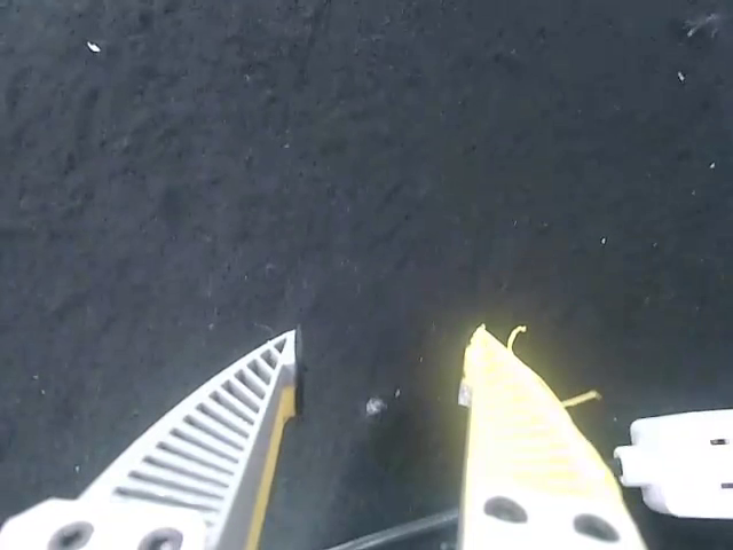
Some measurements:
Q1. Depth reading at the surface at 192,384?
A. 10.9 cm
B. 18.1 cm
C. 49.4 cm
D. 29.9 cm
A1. B.

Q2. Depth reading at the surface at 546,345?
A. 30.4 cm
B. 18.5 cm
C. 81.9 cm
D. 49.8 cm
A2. B.

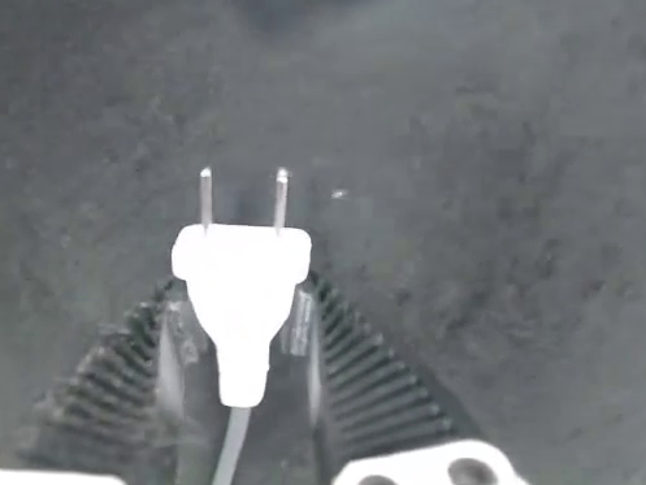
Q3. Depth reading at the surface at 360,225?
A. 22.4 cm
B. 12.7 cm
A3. B.

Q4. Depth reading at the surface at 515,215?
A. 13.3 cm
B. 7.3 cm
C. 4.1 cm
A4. A.

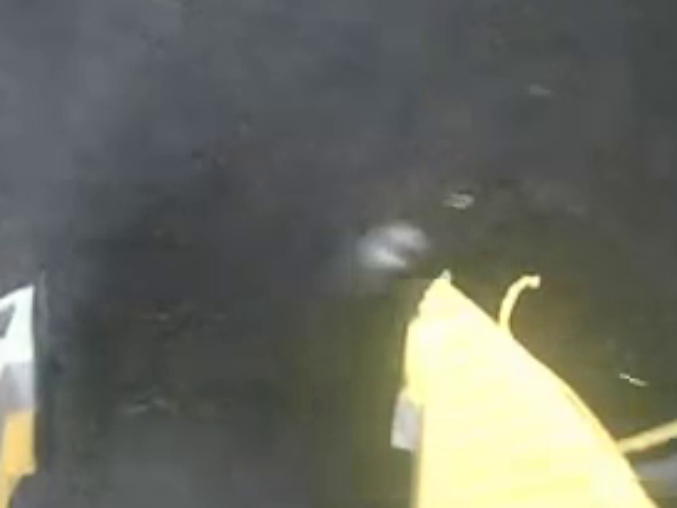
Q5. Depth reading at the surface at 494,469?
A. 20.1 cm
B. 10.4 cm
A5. B.

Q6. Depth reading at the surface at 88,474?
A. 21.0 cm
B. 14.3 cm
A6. B.

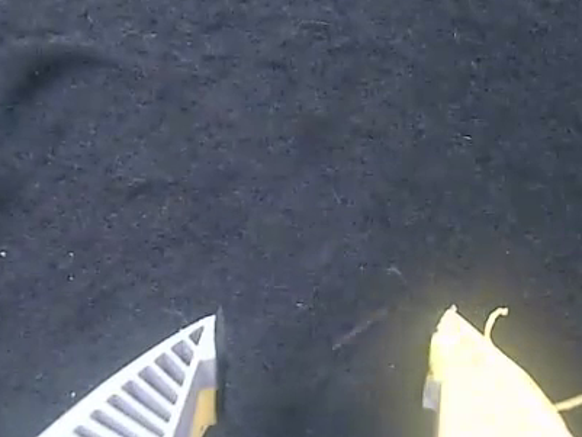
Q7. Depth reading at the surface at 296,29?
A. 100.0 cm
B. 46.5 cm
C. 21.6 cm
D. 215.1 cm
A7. C.

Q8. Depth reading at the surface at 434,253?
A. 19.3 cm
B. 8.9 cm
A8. A.

